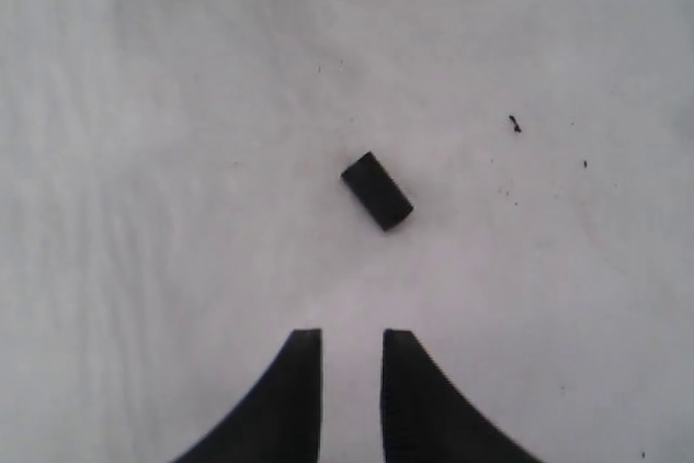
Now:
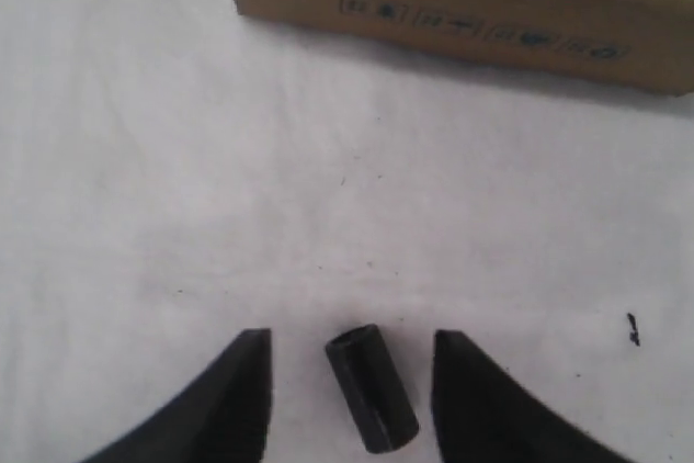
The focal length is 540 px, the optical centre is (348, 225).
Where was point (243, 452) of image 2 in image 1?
on the gripper
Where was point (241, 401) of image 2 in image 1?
on the gripper
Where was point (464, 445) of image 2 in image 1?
on the gripper
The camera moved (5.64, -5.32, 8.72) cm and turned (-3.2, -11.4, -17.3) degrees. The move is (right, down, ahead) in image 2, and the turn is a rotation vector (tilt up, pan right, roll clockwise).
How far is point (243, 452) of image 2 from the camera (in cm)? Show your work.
In image 1: it moves with the camera, so can't triangulate
Estimated depth ≈ 7.2 cm
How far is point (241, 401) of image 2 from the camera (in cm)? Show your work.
In image 1: it moves with the camera, so can't triangulate
Estimated depth ≈ 8.6 cm
